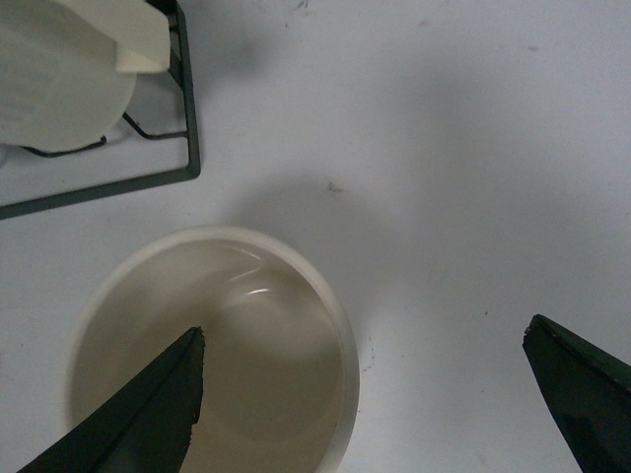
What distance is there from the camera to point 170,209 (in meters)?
0.228

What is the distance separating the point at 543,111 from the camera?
221mm

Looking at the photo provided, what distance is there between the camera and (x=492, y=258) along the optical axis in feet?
0.663

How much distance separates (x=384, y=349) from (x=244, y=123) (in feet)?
0.504

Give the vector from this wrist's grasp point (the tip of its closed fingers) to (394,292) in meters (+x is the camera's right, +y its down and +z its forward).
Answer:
(0.033, 0.004, 0.102)

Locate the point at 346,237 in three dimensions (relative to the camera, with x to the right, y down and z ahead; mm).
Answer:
(17, -2, 213)

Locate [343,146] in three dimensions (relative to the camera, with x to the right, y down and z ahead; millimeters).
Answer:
(16, -55, 227)

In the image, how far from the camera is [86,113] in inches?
6.10

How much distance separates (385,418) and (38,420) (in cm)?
18.1

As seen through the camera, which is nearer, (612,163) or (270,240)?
(270,240)

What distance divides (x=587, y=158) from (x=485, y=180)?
5.6 centimetres

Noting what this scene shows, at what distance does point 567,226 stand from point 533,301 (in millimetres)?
45

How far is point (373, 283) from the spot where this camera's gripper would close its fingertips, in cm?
10.7

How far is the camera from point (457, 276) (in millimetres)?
202

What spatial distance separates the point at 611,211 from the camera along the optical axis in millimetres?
203

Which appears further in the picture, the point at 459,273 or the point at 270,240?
the point at 459,273

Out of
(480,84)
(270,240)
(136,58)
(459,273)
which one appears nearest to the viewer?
(270,240)

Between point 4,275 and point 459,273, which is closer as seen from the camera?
point 459,273

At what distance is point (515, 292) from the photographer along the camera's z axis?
0.645ft

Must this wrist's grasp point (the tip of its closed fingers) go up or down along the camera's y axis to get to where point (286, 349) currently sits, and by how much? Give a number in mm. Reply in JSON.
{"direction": "down", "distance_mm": 33}

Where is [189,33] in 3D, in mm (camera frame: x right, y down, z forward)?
(-85, -140, 262)

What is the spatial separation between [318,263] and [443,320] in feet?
0.228

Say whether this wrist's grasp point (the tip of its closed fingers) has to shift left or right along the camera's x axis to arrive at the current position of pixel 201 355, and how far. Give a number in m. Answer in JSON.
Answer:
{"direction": "left", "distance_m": 0.037}

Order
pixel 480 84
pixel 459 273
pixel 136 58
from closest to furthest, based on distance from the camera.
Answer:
pixel 136 58, pixel 459 273, pixel 480 84

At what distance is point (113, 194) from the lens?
0.234 metres

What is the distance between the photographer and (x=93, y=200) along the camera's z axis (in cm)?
23.6

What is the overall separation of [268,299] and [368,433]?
8.2 centimetres
